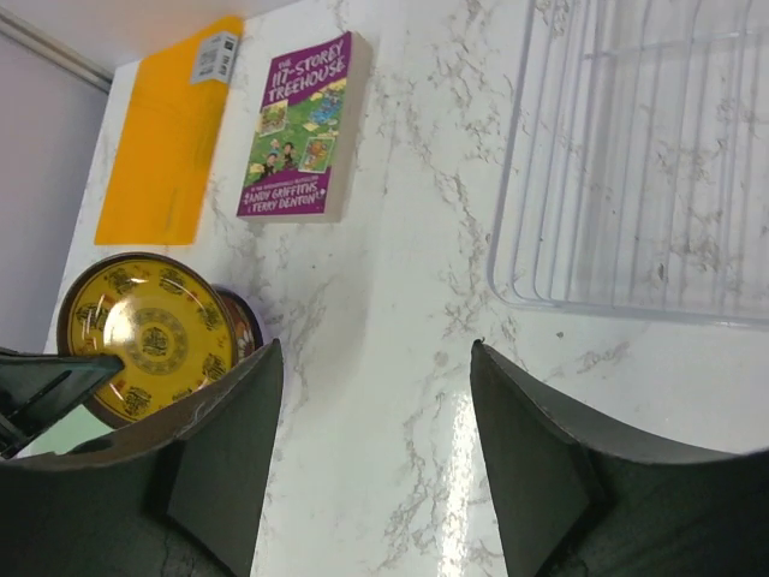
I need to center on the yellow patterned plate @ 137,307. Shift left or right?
The answer is left.
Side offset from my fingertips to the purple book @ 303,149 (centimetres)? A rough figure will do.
Just about 8 centimetres left.
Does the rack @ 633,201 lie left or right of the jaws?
Right, I think.
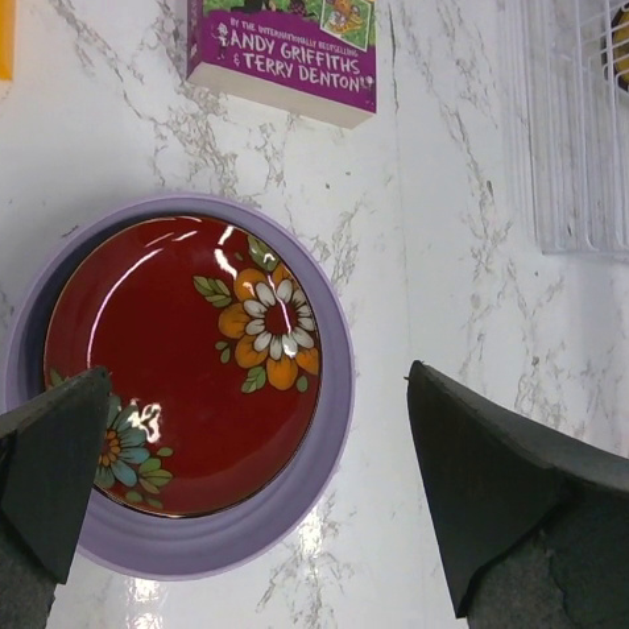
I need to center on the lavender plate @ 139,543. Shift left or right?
The answer is left.
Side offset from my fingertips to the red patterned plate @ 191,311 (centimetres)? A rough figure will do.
Just about 4 centimetres left.
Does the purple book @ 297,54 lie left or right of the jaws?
Right, I think.
